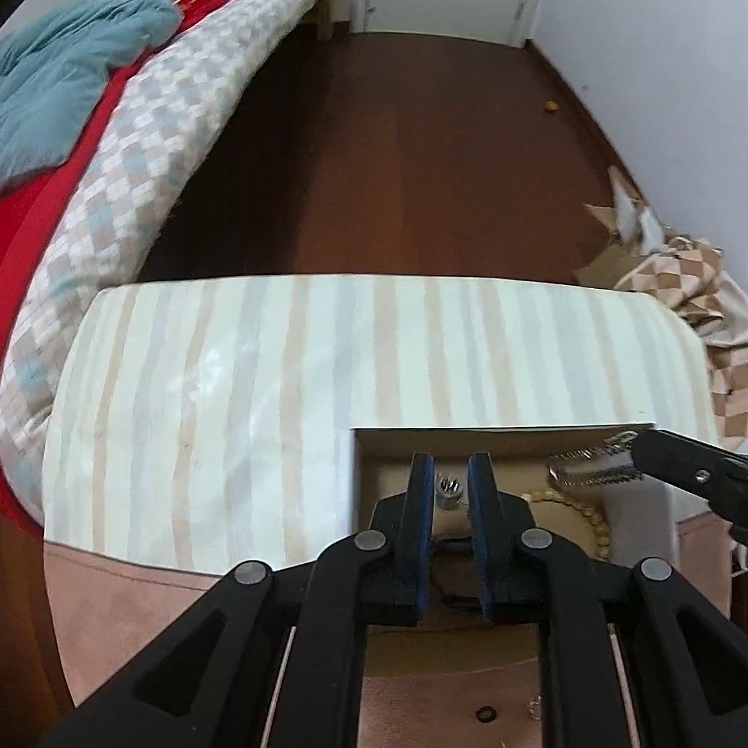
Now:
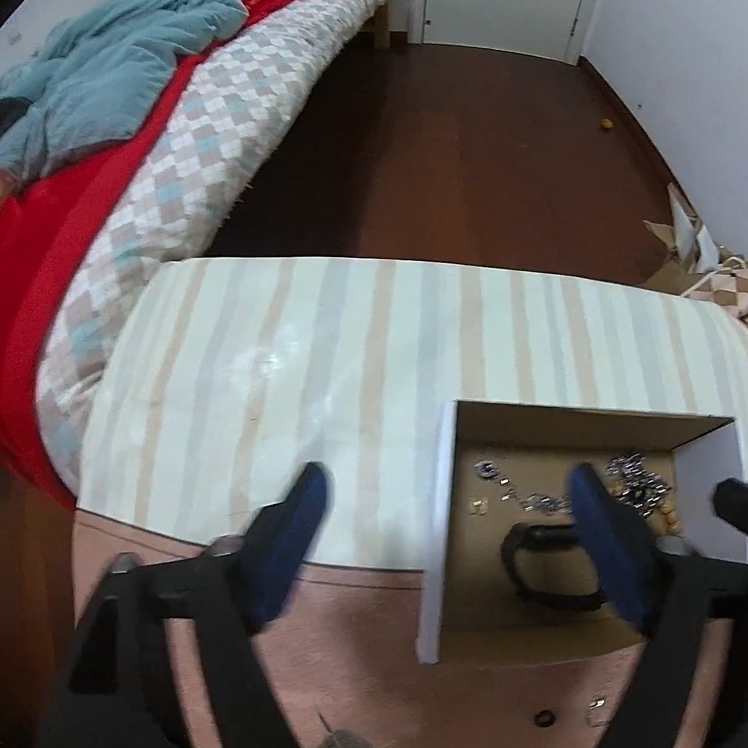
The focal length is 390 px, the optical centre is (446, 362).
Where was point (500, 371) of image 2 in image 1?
[414, 383]
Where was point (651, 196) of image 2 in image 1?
[596, 178]
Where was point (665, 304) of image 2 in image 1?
[590, 300]
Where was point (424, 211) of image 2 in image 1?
[363, 206]
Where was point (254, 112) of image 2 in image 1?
[182, 124]
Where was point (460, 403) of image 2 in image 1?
[359, 430]
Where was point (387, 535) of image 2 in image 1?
[315, 549]
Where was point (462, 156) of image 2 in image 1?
[402, 147]
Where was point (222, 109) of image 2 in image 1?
[151, 124]
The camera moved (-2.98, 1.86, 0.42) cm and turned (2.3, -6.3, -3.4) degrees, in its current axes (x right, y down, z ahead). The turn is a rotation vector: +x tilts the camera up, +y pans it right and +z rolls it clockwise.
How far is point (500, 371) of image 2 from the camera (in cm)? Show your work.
Same point in image 1: (414, 383)
Lens distortion: small
Corrected for the turn = (414, 383) rotated by (-2.3, 6.3, 3.4) degrees = (455, 398)
Disparity in x = 455 - 500 = -45 px
Pixels from centre = 455 - 446 = 9 px
Depth = (focal length · move right - pixels from centre · move ahead) / disparity = (390 · (-2.98) - 9 · 0.42) / (-45) = (-1162.2 - 3.78) / (-45) = -1165.98 / (-45) = 25.9 cm
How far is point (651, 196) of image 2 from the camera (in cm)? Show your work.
Same point in image 1: (596, 178)
Lens distortion: too large to triangulate
Depth ≈ 110.4 cm
